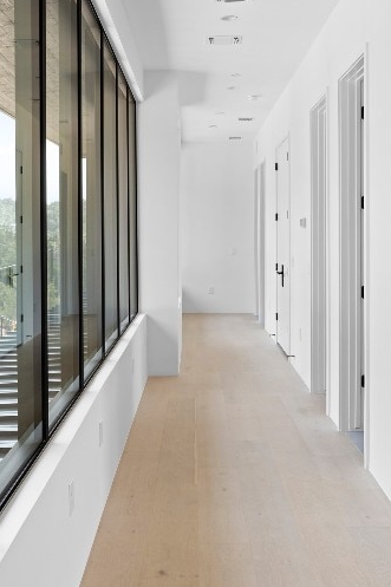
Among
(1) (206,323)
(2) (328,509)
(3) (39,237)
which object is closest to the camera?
(3) (39,237)

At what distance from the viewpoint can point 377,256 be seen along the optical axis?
3.97 metres

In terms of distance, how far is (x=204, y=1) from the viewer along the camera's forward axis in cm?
490

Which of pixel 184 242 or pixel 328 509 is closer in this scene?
pixel 328 509

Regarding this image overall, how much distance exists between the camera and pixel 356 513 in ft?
12.0

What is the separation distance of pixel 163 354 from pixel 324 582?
4.33m

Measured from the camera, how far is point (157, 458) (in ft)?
14.8

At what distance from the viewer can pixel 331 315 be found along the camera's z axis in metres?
5.24

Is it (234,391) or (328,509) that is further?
(234,391)

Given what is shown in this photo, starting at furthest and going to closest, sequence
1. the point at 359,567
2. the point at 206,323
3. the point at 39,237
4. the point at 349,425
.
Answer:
the point at 206,323 → the point at 349,425 → the point at 359,567 → the point at 39,237

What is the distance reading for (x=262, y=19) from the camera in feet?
17.5

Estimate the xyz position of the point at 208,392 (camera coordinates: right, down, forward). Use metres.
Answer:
(0.11, 0.82, 6.42)

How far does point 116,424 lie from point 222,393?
220 centimetres

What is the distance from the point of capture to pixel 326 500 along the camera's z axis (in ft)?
12.6

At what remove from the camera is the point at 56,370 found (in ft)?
9.61

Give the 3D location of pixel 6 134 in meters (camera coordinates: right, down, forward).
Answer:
(-0.52, -0.44, 2.11)

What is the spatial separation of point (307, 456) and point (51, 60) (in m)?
2.76

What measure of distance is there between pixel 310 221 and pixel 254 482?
2.72 metres

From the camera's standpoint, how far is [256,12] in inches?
204

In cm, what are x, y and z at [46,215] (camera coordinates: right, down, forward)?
(-52, -27, 269)

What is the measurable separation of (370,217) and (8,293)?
2.44 meters

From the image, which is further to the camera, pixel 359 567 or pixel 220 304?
pixel 220 304

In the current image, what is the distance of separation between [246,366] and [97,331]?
11.9 ft
